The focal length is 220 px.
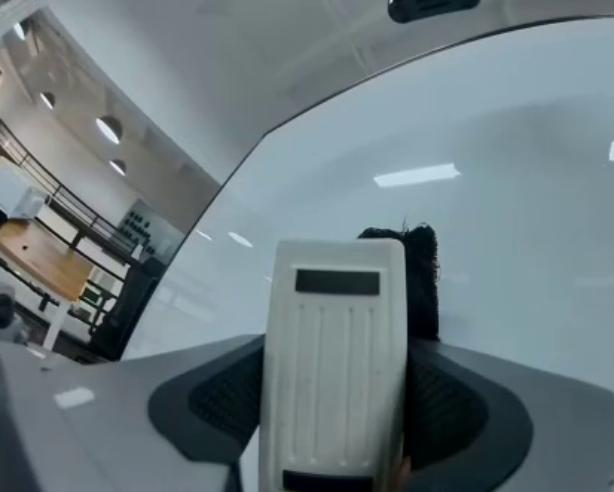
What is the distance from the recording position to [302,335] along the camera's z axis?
0.077 meters

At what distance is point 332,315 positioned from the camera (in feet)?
0.252

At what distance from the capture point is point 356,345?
7.2cm

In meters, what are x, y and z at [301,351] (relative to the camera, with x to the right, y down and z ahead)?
(-0.003, 0.037, 0.075)

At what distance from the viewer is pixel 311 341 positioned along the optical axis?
0.248 feet

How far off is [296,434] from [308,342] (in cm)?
3.4

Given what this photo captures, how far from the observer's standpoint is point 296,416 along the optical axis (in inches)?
2.74

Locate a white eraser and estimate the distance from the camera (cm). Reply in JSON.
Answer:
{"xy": [329, 363], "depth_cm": 7.2}

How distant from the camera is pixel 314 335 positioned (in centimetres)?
7.6

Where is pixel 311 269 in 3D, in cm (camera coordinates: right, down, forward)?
(0.2, 0.9, 8.4)

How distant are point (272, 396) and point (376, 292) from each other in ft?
0.173

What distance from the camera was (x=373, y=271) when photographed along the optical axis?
0.260ft

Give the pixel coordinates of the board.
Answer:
(574, 192)

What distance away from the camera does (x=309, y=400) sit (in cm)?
7.0

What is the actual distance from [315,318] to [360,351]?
0.74 inches
